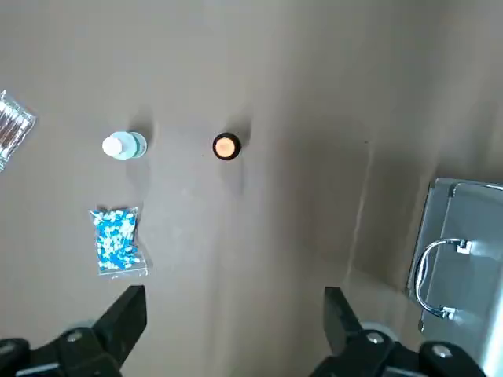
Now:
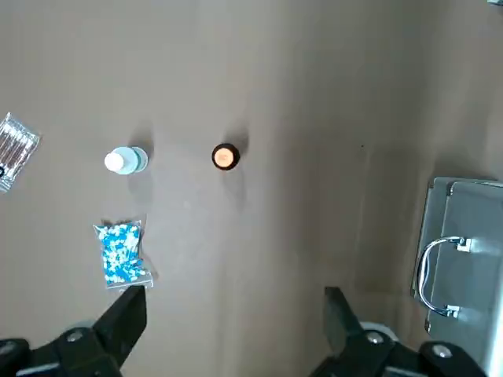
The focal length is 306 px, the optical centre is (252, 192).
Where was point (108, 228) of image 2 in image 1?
[103, 214]
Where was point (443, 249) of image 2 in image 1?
[442, 250]
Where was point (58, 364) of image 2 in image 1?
on the gripper
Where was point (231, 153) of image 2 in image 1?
[232, 143]
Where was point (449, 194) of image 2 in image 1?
[451, 195]
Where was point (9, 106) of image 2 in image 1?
[7, 84]
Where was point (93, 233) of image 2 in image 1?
[88, 218]
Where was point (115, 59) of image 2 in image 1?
[117, 40]
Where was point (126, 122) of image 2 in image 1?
[126, 107]
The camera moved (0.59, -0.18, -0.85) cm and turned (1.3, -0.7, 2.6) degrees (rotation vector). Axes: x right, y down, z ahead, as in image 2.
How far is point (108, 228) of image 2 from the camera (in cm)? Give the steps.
Match in image 1: (103, 214)
Lens distortion: small
Corrected for the turn = (103, 214) rotated by (-1.3, 0.7, -2.6) degrees = (109, 227)
Disparity in x = 109 - 108 = 1 px, too small to triangulate
Depth ≈ 56.9 cm
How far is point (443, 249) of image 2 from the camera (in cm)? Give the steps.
Match in image 1: (442, 250)
Lens distortion: small
Corrected for the turn = (442, 250) rotated by (-1.3, 0.7, -2.6) degrees = (451, 249)
Disparity in x = 451 - 443 = 8 px, too small to triangulate
Depth ≈ 45.9 cm
